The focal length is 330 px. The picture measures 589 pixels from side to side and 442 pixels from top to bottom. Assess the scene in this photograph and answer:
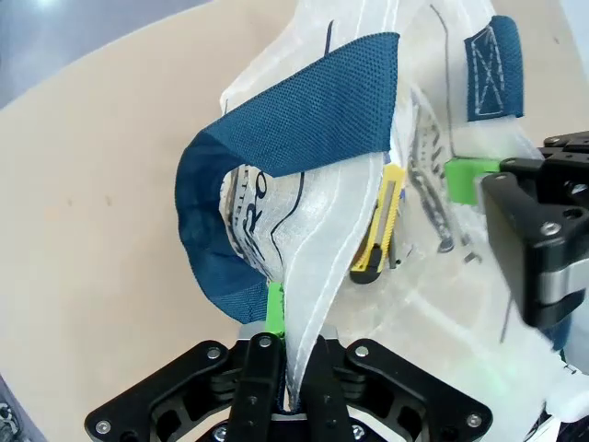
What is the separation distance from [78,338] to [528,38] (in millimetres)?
823

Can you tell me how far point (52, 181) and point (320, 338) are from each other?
40.1 cm

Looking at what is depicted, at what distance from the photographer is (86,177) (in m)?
0.348

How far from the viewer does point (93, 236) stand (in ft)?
1.181

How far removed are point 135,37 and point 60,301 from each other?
35.8cm

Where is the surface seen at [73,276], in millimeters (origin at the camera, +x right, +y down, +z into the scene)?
(-289, 67, 364)

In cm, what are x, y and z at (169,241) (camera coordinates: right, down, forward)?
(-14.6, 1.9, 37.2)

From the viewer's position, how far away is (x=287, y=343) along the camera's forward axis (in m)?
0.112

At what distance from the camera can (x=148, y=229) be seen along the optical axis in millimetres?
368

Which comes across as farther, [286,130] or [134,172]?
[134,172]

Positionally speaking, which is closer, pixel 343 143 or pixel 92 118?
pixel 343 143

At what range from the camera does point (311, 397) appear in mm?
82

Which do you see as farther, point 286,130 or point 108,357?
point 108,357

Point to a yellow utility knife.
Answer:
[375, 230]

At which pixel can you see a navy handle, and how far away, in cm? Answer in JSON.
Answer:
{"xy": [294, 119], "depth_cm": 11.2}

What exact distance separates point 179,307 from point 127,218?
0.409 feet

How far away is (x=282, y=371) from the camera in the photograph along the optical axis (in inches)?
3.94

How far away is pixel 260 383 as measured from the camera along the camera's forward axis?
8.8 cm

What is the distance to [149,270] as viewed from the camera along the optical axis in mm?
375
